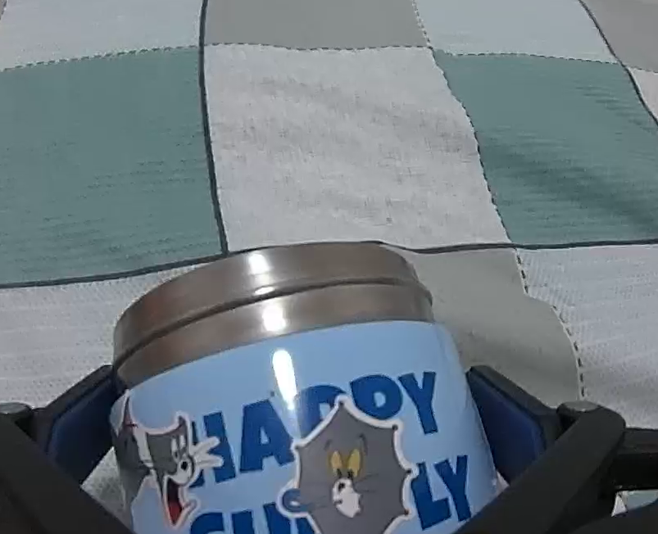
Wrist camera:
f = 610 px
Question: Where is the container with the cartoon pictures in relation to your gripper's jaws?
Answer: Between the two jaws.

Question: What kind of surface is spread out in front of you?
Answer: A checked, patchwork-style fabric.

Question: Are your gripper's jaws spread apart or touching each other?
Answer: Your gripper's jaws are spread apart.

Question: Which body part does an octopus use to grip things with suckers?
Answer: An octopus uses its arms, which are lined with suckers.

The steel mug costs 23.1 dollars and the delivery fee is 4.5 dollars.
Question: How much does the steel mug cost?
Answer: The steel mug costs 23.1 dollars.

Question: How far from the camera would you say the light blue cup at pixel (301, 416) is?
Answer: Approx. 4.1 inches

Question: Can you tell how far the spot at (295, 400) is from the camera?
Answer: Approx. 4.1 inches

